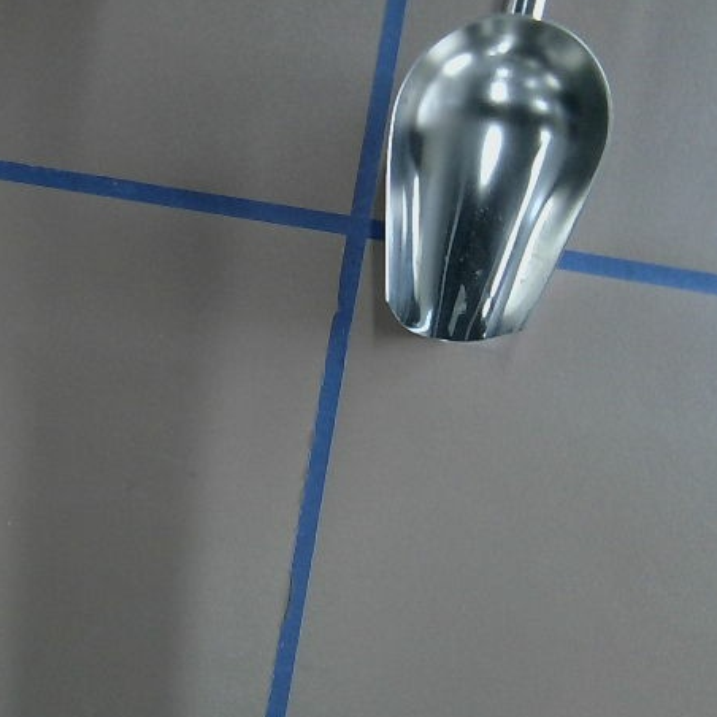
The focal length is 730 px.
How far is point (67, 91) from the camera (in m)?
0.38
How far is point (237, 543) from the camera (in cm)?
37.5
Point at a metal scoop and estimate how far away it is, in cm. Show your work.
Location: (500, 110)
Opposite edges: (392, 116), (587, 189)
Size in the image = √((587 - 392)² + (189 - 116)²) = 208 px
Physical size ≈ 9.5 cm
Distance = focal length · physical size / size in the image = 730 · 9.5 / 208 = 33.3 cm
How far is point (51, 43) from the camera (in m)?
0.38
